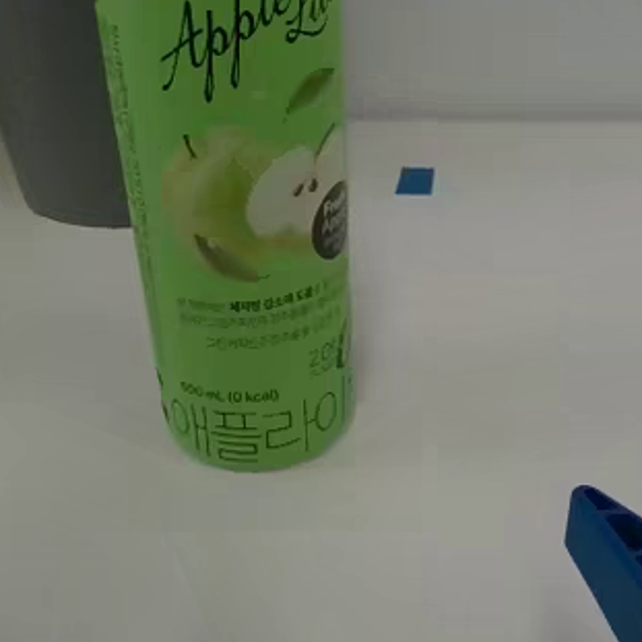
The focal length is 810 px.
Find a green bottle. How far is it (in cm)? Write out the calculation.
Pixel: (226, 98)
Edge pixels: (105, 76), (341, 52)
Size in pixels = √((341 - 105)² + (76 - 52)²) = 237 px
Real size ≈ 6.0 cm
Distance from the camera = focal length × real size / size in pixels = 810 × 6.0 / 237 = 20.5 cm
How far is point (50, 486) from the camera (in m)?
0.252
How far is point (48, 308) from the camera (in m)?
0.349
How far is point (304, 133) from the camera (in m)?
0.201
